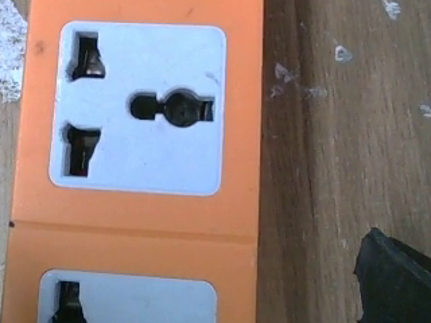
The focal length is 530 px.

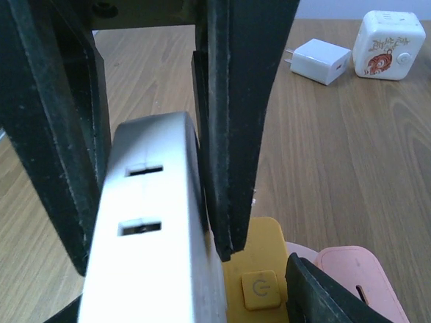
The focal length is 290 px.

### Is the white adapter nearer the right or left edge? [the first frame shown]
left

